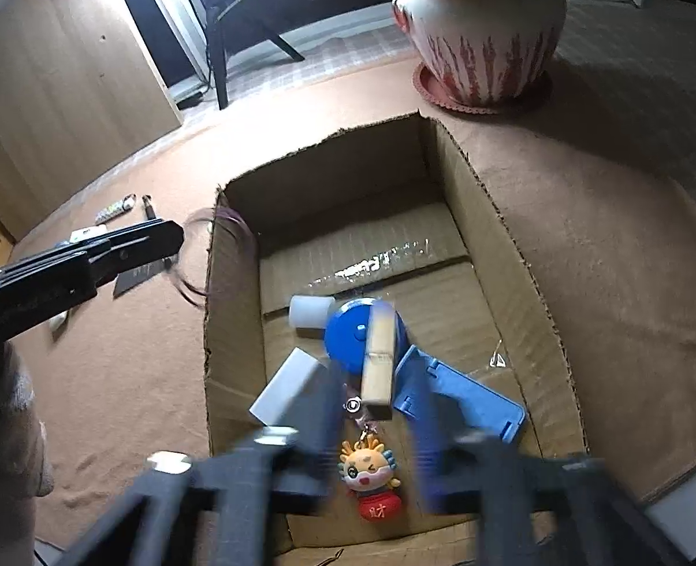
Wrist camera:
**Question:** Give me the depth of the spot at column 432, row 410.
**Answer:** Around 0.089 m

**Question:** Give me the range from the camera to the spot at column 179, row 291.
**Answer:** Around 0.306 m

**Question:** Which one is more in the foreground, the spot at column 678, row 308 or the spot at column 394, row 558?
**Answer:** The spot at column 394, row 558

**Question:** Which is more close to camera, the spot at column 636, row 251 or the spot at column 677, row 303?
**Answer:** The spot at column 677, row 303

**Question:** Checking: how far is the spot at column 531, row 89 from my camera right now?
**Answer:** Around 0.285 m

